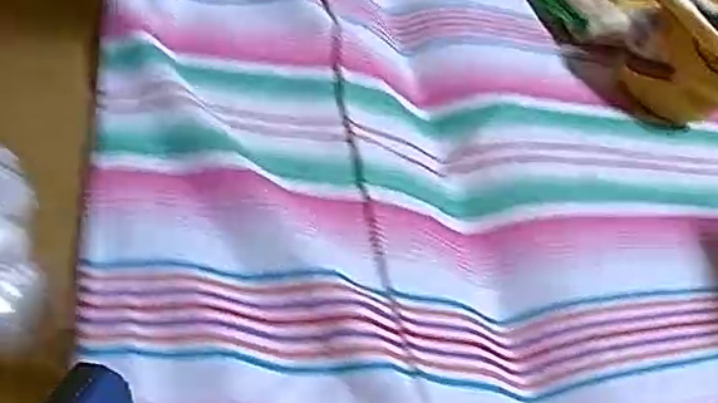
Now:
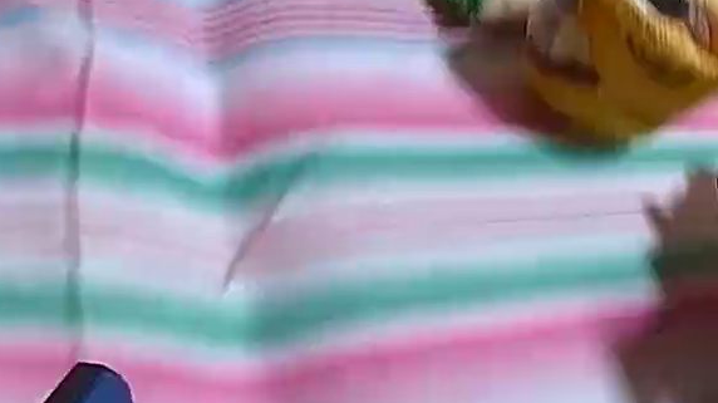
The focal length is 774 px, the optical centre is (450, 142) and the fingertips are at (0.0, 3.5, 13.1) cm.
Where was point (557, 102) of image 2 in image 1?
[641, 93]
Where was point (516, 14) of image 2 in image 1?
[612, 34]
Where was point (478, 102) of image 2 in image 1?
[589, 90]
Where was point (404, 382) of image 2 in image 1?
[569, 238]
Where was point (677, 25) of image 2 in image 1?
out of view
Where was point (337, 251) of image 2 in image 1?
[516, 163]
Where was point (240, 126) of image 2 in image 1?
[435, 88]
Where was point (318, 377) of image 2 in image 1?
[514, 232]
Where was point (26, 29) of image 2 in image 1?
[280, 6]
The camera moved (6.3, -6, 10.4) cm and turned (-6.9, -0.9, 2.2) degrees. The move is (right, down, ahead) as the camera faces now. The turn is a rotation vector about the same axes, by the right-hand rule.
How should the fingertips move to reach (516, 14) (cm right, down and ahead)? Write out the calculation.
Match in image 1: (612, 34)
Lens distortion: small
Without the rotation = (612, 34) rotated by (6.9, 0.9, -2.2) degrees = (623, -70)
Shift in x = 623 - 516 = 107 px
Pixels from centre = 623 - 450 = 173 px
Depth = (focal length · move right - pixels from centre · move ahead) / shift = (774 · 6.3 - 173 · 10.4) / 107 = (4876.2 - 1799.2) / 107 = 3077 / 107 = 28.8 cm
Right of the camera = (x - centre x) · depth / focal length = (516 - 450) · 28.8 / 774 = 2.5 cm
Down from the camera = (y - centre y) · depth / focal length = (14 - 142) · 28.8 / 774 = -4.8 cm
From the fingertips = (right, down, depth) - fingertips = (2.5, -4.8, 28.8) - (0.0, 3.5, 13.1) = (2.5, -8.3, 15.7) cm
Between the fingers? no
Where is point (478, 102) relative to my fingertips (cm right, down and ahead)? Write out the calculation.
Match in image 1: (589, 90)
Lens distortion: small
Without the rotation = (589, 90) rotated by (6.9, 0.9, -2.2) degrees = (600, -11)
Shift in x = 600 - 478 = 122 px
Pixels from centre = 600 - 450 = 150 px
Depth = (focal length · move right - pixels from centre · move ahead) / shift = (774 · 6.3 - 150 · 10.4) / 122 = (4876.2 - 1560) / 122 = 3316.2 / 122 = 27.2 cm
Right of the camera = (x - centre x) · depth / focal length = (478 - 450) · 27.2 / 774 = 1.0 cm
Down from the camera = (y - centre y) · depth / focal length = (102 - 142) · 27.2 / 774 = -1.4 cm
From the fingertips = (right, down, depth) - fingertips = (1.0, -1.4, 27.2) - (0.0, 3.5, 13.1) = (1.0, -4.9, 14.1) cm
Between the fingers? no
